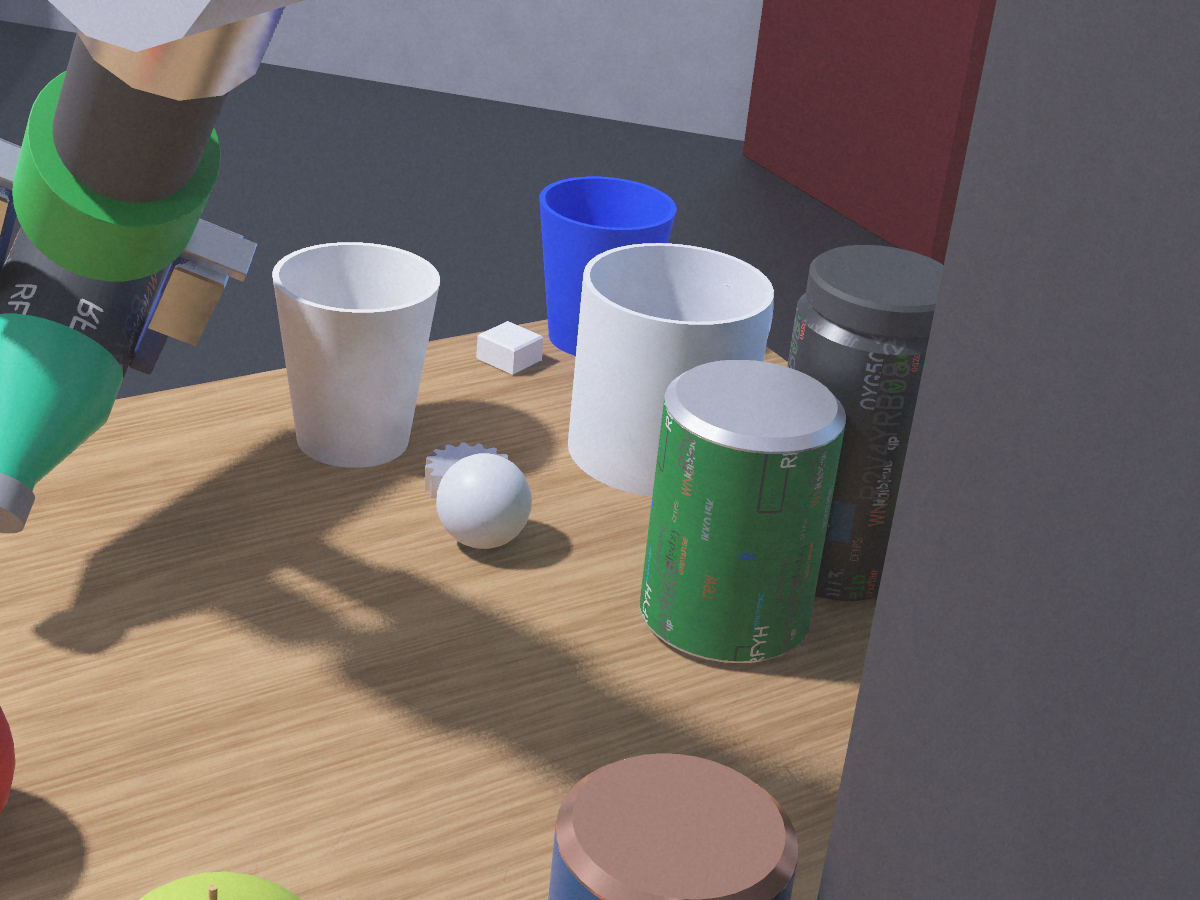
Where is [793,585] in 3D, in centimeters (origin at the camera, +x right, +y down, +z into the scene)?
(7.9, 5.6, 74.4)

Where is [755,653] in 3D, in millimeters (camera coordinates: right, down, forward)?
(65, 85, 753)

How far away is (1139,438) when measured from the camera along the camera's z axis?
239 millimetres

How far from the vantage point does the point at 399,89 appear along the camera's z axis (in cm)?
347.1

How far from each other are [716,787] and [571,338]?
0.512m

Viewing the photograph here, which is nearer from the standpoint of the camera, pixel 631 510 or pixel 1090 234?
pixel 1090 234

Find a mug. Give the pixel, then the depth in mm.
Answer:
(654, 348), 834 mm

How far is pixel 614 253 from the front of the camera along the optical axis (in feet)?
2.921

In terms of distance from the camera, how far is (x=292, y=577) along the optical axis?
787mm

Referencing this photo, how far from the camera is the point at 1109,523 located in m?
0.249

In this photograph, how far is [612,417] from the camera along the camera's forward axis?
0.860 m

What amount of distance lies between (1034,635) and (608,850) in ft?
0.716

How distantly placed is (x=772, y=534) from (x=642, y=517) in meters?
0.140

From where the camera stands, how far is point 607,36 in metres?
3.356

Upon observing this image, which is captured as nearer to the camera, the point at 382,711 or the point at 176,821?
the point at 176,821

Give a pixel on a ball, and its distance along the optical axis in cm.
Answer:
(484,501), 79.3 cm

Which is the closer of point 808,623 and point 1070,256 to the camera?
point 1070,256

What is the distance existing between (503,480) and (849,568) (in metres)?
0.157

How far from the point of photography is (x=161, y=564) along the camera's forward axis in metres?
0.786
